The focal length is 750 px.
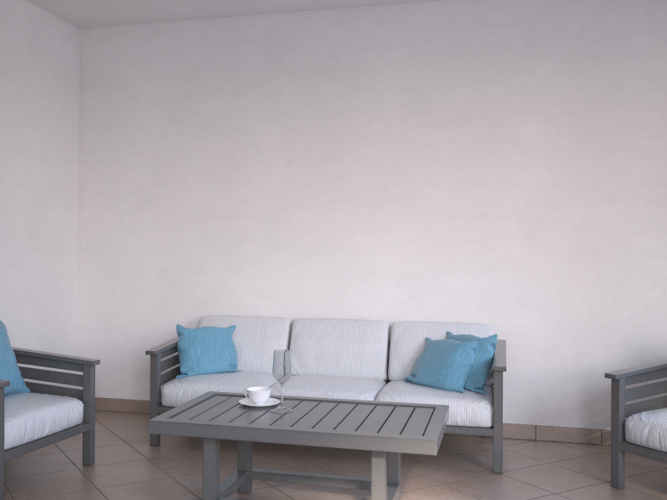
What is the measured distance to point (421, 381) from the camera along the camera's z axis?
4.53 m

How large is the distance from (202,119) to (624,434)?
3.44 meters

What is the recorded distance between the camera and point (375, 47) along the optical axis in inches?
204

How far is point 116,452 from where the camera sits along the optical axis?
449cm

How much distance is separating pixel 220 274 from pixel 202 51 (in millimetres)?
1624

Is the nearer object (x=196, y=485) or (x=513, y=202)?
(x=196, y=485)

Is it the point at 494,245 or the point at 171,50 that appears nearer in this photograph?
the point at 494,245

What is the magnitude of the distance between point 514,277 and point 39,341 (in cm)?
327

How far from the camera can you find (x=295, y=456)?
4486mm

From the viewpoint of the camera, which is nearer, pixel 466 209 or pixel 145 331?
pixel 466 209

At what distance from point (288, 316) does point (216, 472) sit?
203 centimetres

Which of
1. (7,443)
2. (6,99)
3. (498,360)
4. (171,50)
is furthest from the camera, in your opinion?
(171,50)

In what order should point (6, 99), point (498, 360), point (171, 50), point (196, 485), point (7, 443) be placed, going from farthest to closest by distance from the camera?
point (171, 50) > point (6, 99) > point (498, 360) > point (196, 485) > point (7, 443)

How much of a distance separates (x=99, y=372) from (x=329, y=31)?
302cm

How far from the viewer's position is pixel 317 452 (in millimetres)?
4567

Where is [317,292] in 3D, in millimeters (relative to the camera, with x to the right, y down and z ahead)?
(-111, 300, 5263)

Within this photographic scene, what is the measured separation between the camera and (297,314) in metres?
5.29

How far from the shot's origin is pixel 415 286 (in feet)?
16.8

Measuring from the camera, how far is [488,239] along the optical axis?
5.01 m

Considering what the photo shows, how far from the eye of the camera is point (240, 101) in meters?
5.39

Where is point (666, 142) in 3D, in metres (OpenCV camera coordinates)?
(2.07, -0.67, 4.77)

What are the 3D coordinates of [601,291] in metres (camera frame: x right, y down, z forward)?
(1.70, 0.26, 4.86)

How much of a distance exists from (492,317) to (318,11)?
2413 mm
